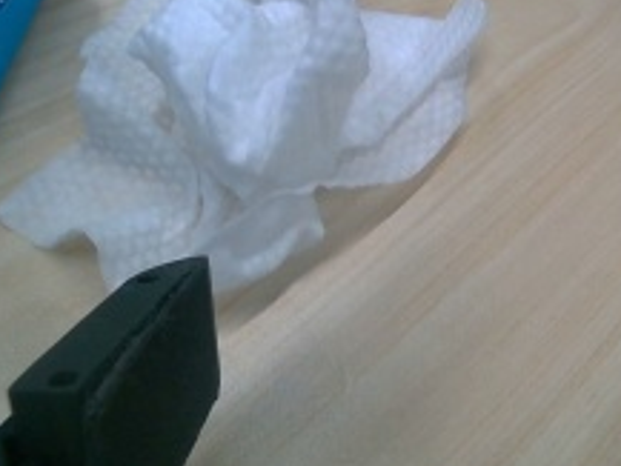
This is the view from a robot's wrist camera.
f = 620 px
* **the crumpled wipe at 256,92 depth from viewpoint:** 5 inches.
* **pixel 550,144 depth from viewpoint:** 7 inches.
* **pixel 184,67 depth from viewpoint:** 5 inches.
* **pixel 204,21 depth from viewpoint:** 6 inches.
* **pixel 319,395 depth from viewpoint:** 5 inches.
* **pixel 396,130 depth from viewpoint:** 6 inches.
